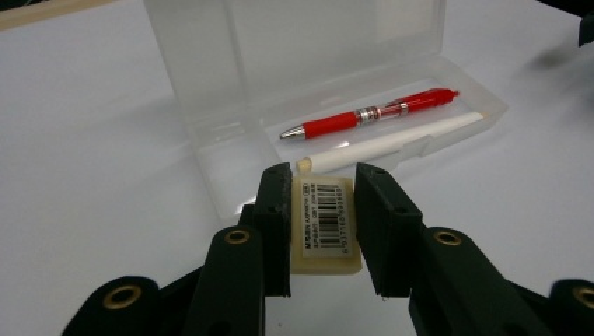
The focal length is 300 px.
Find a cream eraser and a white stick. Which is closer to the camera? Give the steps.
Cream eraser: at (324, 245), depth: about 8.5 cm
White stick: at (339, 157), depth: about 18.8 cm
Comparison: 8.5 < 18.8
Closer to the camera: cream eraser
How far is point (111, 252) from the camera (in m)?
0.158
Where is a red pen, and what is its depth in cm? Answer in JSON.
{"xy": [436, 97], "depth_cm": 23.0}
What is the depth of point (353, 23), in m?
0.207
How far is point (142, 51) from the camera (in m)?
0.269
